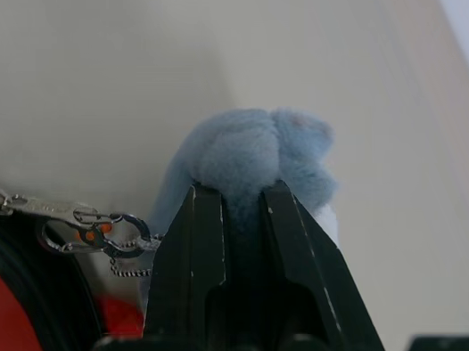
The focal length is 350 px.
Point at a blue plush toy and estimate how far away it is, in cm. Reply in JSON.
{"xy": [238, 152], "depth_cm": 8.4}
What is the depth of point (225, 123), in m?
0.10
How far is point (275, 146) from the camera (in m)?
0.09
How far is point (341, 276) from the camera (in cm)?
6.3
